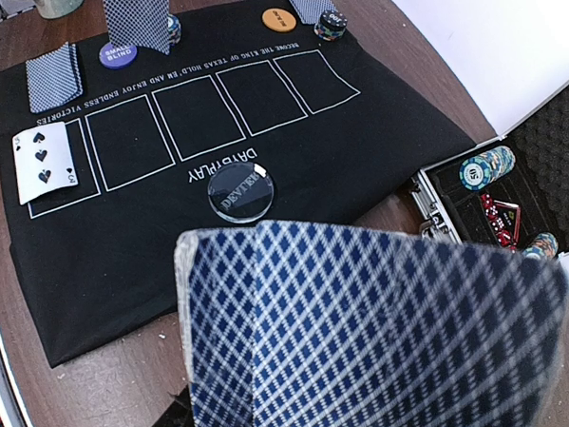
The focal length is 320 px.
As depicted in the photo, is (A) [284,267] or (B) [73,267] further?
(B) [73,267]

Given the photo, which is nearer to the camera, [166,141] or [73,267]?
[73,267]

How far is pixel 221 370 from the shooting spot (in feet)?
0.20

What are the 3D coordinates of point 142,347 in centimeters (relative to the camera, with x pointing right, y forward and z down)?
(-11.7, 23.2, 11.0)

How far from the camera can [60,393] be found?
0.649 feet

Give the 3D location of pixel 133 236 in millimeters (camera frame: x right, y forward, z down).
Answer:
(-129, 256, 20)

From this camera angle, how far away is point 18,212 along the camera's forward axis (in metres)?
0.22

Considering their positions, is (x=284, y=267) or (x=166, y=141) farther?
(x=166, y=141)

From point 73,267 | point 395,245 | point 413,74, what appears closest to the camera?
point 395,245

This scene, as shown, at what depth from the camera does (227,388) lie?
6.3 centimetres

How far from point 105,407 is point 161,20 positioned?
321mm

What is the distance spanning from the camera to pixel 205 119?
0.32 metres

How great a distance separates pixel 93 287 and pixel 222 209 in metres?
0.13

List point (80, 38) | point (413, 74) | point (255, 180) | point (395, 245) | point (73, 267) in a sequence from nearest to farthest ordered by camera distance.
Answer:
point (395, 245) → point (73, 267) → point (255, 180) → point (80, 38) → point (413, 74)

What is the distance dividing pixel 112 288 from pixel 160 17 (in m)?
0.22

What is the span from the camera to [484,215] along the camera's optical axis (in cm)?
34.6

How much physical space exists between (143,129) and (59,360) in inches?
8.98

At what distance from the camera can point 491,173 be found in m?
0.34

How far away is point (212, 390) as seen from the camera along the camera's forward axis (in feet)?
0.20

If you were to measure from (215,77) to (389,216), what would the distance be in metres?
0.25

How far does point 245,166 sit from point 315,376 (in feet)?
0.85

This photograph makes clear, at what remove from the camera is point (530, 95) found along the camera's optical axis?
0.37 meters

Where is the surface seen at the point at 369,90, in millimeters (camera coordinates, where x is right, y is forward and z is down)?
(105, 369, -151)
